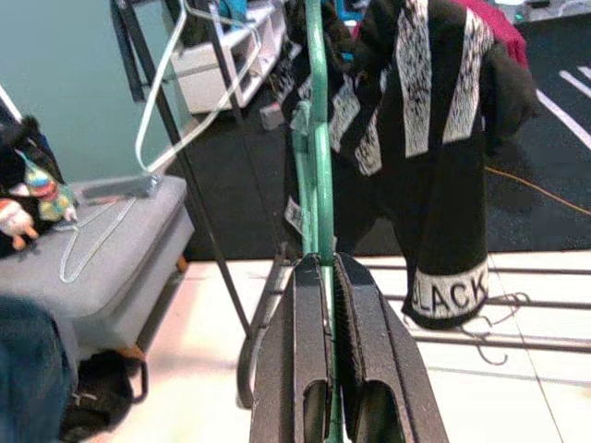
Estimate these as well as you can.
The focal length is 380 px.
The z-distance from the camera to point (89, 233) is 93.9 centimeters.
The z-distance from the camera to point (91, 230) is 94.9 centimeters.
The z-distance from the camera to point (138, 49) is 54.2 centimeters.
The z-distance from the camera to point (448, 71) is 36.3 centimeters.
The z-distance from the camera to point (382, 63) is 42.6 centimeters.
